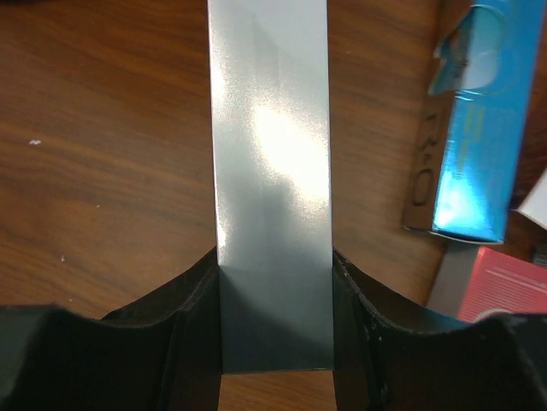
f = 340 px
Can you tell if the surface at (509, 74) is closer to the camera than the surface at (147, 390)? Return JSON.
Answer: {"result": false}
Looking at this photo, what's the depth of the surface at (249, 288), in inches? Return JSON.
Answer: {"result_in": 4.6}
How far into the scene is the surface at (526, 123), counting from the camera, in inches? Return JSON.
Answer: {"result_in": 8.9}
